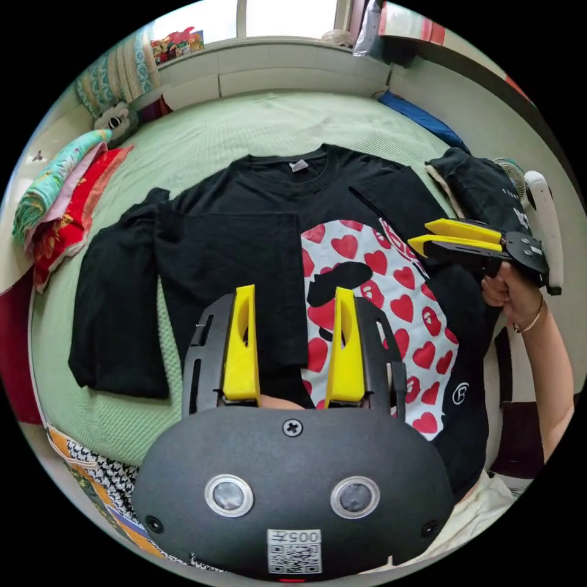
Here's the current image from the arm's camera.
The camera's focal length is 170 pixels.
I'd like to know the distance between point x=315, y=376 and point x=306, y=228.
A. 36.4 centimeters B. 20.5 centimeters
B. 20.5 centimeters
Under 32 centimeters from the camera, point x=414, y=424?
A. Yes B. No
A. Yes
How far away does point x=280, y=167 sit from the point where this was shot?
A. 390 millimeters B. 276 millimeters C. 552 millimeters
B. 276 millimeters
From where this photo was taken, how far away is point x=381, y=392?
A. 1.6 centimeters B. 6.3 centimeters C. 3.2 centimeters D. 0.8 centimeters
B. 6.3 centimeters
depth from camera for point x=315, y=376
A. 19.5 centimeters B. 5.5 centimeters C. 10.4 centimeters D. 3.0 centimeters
A. 19.5 centimeters
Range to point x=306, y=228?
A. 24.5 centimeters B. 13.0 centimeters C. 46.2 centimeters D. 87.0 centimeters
A. 24.5 centimeters
